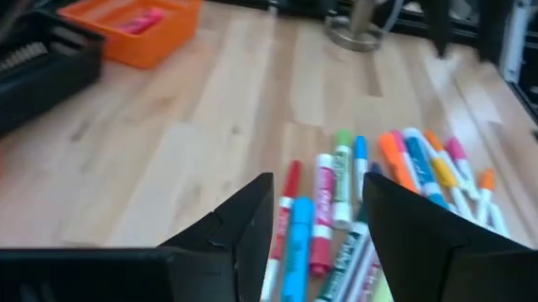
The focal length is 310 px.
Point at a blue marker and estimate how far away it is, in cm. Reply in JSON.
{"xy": [303, 208], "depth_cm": 27.2}
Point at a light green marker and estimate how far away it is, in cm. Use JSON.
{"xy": [343, 208], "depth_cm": 27.8}
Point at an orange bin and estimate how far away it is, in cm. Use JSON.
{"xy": [104, 10], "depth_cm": 41.5}
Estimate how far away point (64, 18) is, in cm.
36.2
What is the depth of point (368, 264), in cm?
24.4
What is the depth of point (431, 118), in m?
0.42
